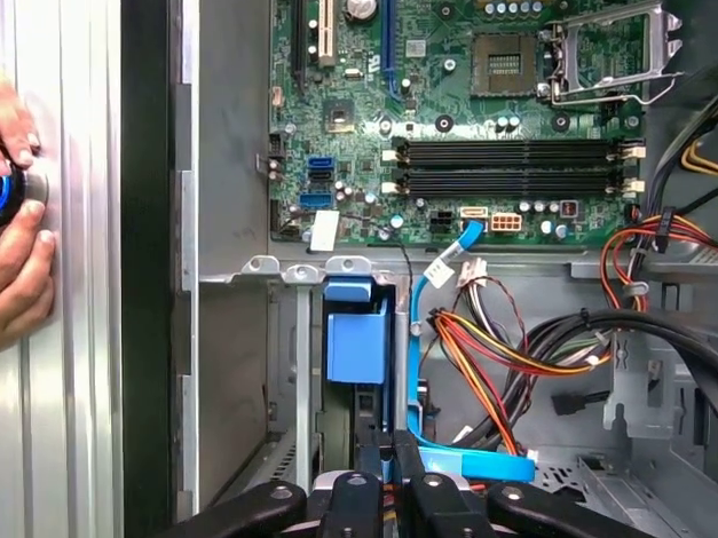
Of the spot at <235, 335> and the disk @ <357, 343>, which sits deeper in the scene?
The spot at <235, 335>, it's more distant.

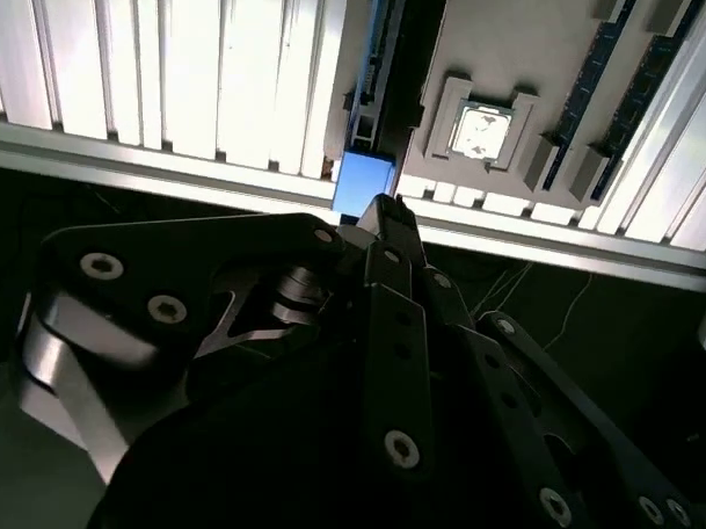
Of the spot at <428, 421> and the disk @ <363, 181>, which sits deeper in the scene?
The disk @ <363, 181>, it's more distant.

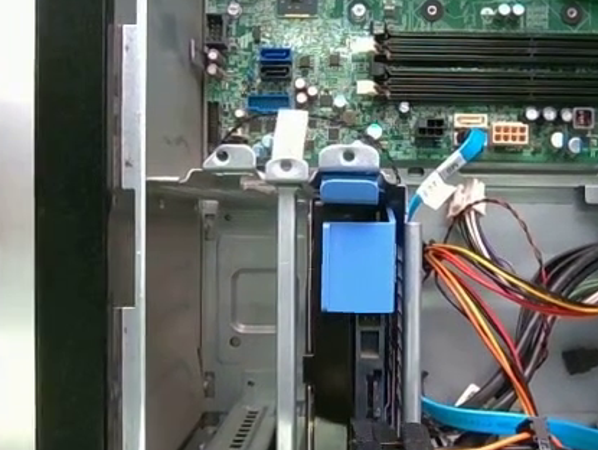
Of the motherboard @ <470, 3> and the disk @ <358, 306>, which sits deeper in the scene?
The motherboard, it's more distant.

